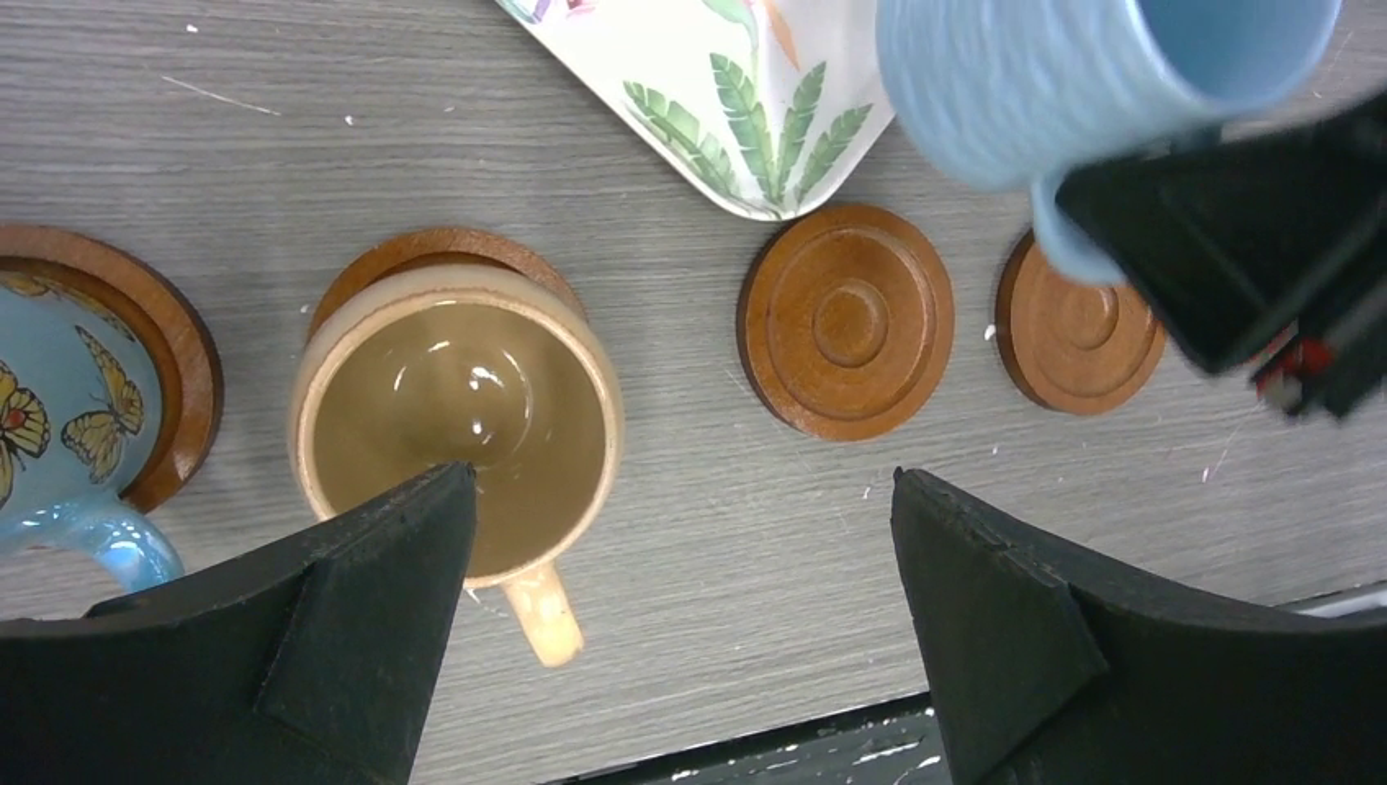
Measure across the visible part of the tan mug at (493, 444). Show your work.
True span ≈ 8.8 cm
Edges: (292, 404), (616, 469)
Span in pixels = sqrt((616 - 292)^2 + (469 - 404)^2) = 330 px
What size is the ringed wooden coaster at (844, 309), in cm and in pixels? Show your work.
True span ≈ 11.1 cm
Edges: (766, 405), (929, 242)
Span in pixels = sqrt((929 - 766)^2 + (405 - 242)^2) = 231 px
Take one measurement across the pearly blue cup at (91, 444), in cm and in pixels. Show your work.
True span ≈ 8.1 cm
Edges: (91, 300), (91, 555)
Span in pixels = 555 - 300 = 255 px
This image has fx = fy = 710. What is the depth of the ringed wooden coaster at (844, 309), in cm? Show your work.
Depth = focal length * true span / span in pixels = 710 * 11.1 / 231 = 34.1 cm
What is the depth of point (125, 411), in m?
0.214
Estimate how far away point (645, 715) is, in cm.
32.8
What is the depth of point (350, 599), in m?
0.096
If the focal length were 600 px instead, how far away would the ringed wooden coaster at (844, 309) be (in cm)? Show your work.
Depth = focal length * true span / span in pixels = 600 * 11.1 / 231 = 28.8 cm
